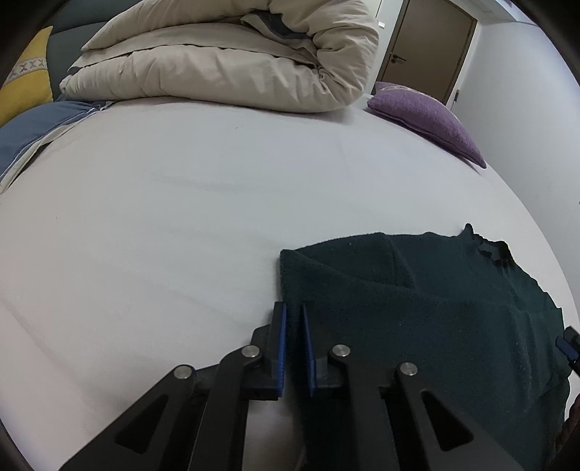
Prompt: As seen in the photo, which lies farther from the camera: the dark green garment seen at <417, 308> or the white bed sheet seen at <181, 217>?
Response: The white bed sheet is the farther one.

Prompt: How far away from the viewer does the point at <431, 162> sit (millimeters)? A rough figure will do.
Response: The depth is 374 millimeters.

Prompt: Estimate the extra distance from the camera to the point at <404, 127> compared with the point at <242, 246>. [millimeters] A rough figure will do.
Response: Roughly 375 millimeters farther from the camera.

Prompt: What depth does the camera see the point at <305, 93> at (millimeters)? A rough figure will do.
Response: Its depth is about 319 millimeters.

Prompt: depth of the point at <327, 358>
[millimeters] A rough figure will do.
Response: Depth: 75 millimeters.

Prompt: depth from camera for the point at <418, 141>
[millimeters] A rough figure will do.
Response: About 467 millimeters.

